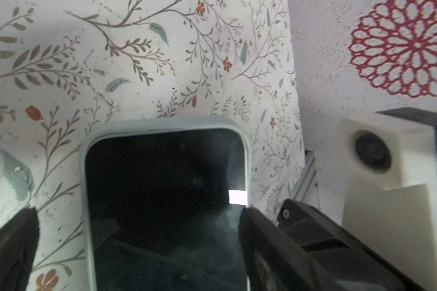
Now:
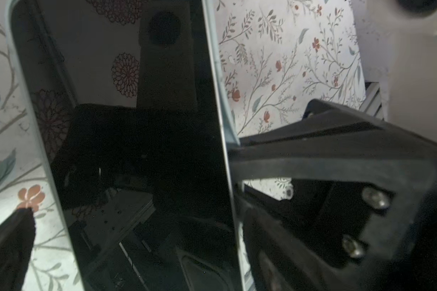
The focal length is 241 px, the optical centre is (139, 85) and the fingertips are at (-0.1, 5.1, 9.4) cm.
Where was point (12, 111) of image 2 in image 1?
[42, 198]
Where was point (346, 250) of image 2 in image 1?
out of view
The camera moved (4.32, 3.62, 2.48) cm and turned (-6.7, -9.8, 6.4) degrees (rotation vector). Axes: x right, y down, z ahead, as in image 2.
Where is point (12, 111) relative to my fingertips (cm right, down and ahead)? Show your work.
In image 1: (42, 198)
Lens distortion: small
Corrected for the turn = (42, 198) rotated by (6.7, 9.8, -6.4) degrees = (101, 168)
Shift in x = 101 − 12 = 89 px
Pixels from centre = 101 − 139 = -38 px
Depth = (focal length × move right − pixels from centre × move ahead) ÷ shift = (241 × 4.32 − (-38) × 2.48) ÷ 89 = (1041.12 − (-94.24)) ÷ 89 = 1135.36 ÷ 89 = 12.8 cm
Right of the camera = (x − centre x) × depth ÷ focal length = (12 − 139) × 12.8 ÷ 241 = -6.7 cm
Down from the camera = (y − centre y) × depth ÷ focal length = (111 − 85) × 12.8 ÷ 241 = 1.4 cm
Offset = (right, down, depth) − fingertips = (-6.7, 1.4, 12.8) − (-0.1, 5.1, 9.4) = (-6.6, -3.7, 3.4) cm
Is that point where the fingertips would close? no
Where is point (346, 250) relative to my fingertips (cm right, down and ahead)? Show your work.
In image 1: out of view, so can't triangulate
Depth by eye ≈ 9.6 cm
Right of the camera ≈ 8.3 cm
Down from the camera ≈ 6.2 cm
Offset = (right, down, depth) − fingertips = (8.3, 6.2, 9.6) − (-0.1, 5.1, 9.4) = (8.4, 1.1, 0.2) cm
Is that point where the fingertips would close? no
